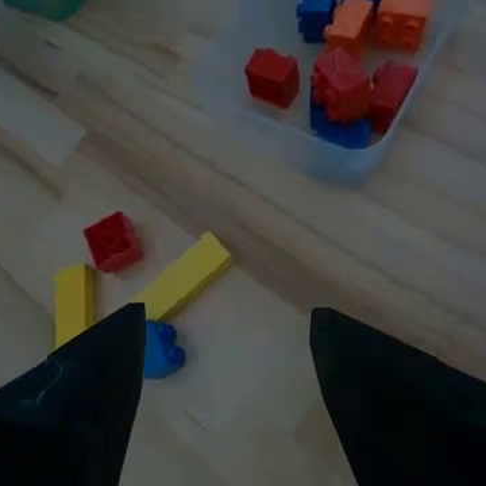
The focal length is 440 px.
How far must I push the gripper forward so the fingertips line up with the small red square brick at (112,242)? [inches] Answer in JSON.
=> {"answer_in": 7.9}
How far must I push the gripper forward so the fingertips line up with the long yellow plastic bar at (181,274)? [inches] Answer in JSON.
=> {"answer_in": 6.8}
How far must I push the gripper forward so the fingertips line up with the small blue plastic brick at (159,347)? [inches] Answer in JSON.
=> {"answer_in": 5.2}
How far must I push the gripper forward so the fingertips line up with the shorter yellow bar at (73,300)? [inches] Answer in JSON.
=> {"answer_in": 7.2}
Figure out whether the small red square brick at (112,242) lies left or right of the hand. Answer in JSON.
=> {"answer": "left"}
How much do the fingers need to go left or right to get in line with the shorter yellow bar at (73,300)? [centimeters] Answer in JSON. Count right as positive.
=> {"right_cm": -9.6}
